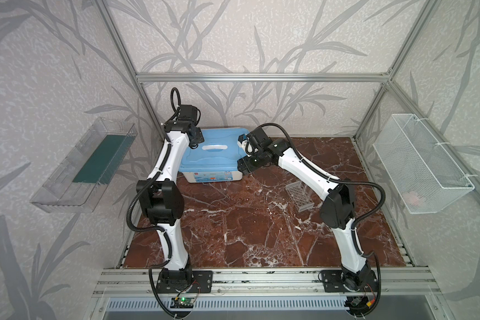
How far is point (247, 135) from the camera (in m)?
0.717
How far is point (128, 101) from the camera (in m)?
0.944
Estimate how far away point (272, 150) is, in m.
0.635
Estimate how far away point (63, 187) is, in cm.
61.9
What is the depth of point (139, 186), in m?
0.508
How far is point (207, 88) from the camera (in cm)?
103.2
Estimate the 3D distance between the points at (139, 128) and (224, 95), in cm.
46.3
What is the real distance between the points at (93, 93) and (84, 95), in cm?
4.3
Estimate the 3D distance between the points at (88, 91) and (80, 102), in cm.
6.0
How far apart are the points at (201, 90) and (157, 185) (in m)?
0.649
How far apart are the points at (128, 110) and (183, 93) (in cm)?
26.8
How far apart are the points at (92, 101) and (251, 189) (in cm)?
73.1
